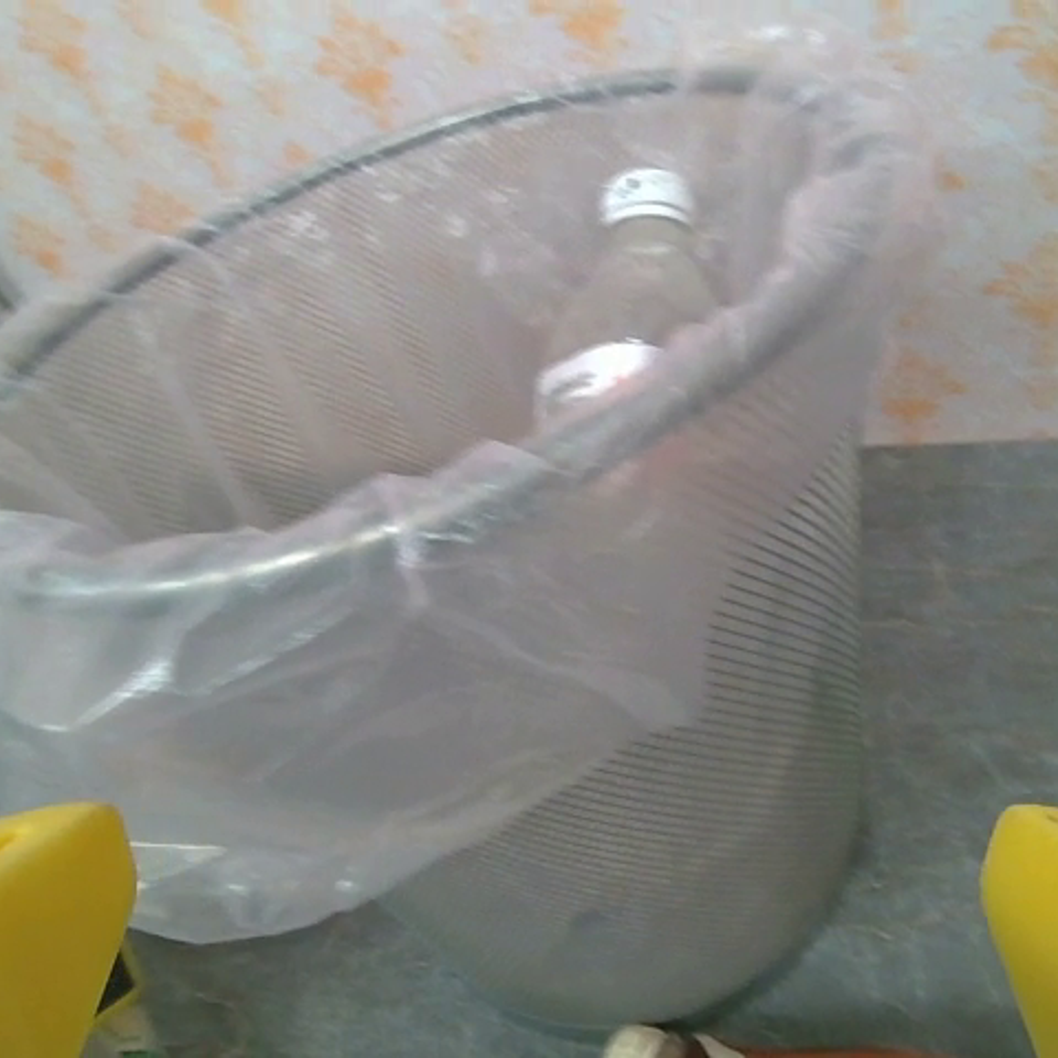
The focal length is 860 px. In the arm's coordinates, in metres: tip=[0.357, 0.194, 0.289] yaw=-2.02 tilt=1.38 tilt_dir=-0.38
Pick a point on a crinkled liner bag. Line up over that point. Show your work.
Crinkled liner bag: pixel (245, 560)
Going straight down, the gripper lands: below the image
Offset right in the image ≈ -0.048 m
Offset up in the image ≈ 0.052 m
Image right, in the arm's axes = (cos(yaw), sin(yaw)) = (cos(-2.02), sin(-2.02)) = (-0.434, -0.901)
Image up, in the arm's axes = (-sin(yaw), cos(yaw)) = (0.901, -0.434)
Move = offset right · image right + offset up · image up = -0.048 · (-0.434, -0.901) + 0.052 · (0.901, -0.434) = (0.068, 0.021) m
Target = tip + move = (0.357, 0.194) + (0.068, 0.021) = (0.425, 0.215) m
Length of the move = √(0.068² + 0.021²) = 0.071 m
Lined up already (within 0.02 m)? 0.071 ≥ 0.02, so no
